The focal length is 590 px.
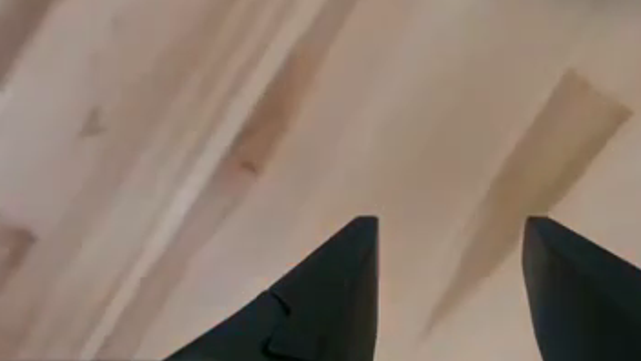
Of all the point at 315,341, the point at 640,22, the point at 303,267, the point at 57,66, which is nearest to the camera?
the point at 315,341

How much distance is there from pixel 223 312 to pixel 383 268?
6.6cm

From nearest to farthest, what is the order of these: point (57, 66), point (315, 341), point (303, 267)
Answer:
point (315, 341), point (303, 267), point (57, 66)

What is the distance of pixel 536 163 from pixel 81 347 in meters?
0.196

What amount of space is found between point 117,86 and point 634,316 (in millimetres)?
219

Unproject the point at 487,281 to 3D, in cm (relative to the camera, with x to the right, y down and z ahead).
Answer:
(6.6, 4.0, 22.9)

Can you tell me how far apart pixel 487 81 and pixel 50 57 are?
0.565ft

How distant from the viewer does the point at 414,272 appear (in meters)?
0.233

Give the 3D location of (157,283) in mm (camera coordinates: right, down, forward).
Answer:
(-63, 40, 248)

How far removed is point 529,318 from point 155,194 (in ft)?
0.510

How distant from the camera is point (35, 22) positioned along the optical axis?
9.67 inches

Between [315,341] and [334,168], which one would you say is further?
[334,168]

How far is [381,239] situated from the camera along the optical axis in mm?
233

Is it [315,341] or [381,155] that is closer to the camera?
[315,341]

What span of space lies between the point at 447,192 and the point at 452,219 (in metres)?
0.011

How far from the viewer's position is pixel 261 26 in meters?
0.232

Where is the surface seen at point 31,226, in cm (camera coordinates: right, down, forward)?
(-11.3, 1.8, 25.4)

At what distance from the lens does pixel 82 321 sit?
0.255 meters

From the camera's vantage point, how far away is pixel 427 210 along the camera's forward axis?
0.754 feet

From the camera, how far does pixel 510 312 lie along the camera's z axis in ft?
0.750

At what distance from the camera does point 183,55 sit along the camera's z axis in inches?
9.38

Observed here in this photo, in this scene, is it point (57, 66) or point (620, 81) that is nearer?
point (620, 81)

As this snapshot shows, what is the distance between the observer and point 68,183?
25.0 cm
